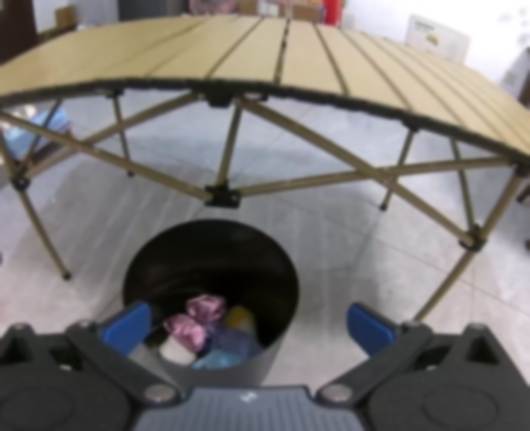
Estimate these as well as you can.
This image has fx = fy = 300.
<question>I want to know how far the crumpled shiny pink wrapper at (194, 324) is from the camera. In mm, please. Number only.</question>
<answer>476</answer>
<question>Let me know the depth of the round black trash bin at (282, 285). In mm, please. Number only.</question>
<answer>424</answer>
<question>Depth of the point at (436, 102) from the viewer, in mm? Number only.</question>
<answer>269</answer>
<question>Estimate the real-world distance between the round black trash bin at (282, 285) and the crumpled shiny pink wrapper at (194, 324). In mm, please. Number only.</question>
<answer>173</answer>
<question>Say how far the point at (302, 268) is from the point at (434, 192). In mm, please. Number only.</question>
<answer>670</answer>
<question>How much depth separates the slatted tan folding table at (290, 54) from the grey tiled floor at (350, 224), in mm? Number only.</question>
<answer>524</answer>
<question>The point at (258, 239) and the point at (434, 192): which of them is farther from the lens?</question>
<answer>point at (434, 192)</answer>
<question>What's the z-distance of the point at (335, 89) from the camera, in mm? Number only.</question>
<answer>241</answer>
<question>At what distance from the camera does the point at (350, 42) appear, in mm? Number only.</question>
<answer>467</answer>
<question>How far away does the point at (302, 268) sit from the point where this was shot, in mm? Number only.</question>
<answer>726</answer>
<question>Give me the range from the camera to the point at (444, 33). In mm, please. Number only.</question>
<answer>1496</answer>
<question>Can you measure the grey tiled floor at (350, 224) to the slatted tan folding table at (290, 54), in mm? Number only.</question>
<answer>608</answer>
